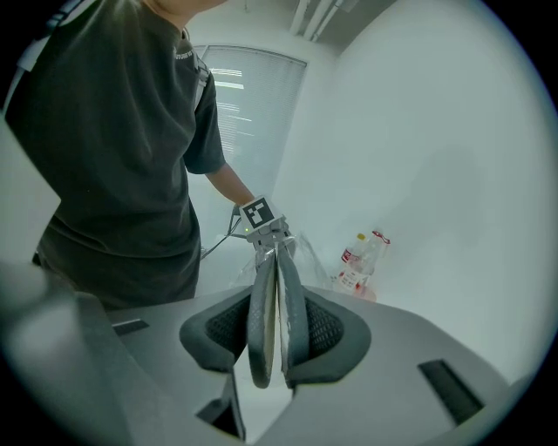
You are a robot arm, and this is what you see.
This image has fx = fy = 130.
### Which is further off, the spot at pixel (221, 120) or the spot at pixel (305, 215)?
spot at pixel (221, 120)

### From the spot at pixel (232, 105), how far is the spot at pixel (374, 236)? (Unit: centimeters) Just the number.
154.8

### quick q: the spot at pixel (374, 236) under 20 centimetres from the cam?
No

